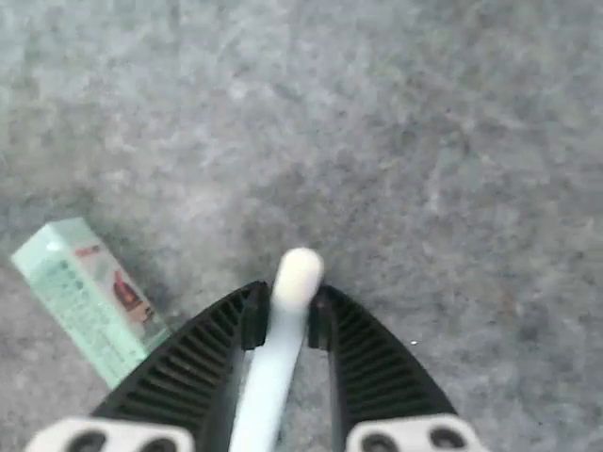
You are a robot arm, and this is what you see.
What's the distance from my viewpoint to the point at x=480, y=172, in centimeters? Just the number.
11

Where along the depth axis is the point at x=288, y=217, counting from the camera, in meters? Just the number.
0.12

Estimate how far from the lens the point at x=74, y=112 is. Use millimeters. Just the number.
126

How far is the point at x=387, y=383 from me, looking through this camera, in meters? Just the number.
0.09

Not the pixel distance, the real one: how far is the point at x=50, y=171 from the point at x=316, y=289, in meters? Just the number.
0.09

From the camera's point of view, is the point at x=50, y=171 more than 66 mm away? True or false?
True

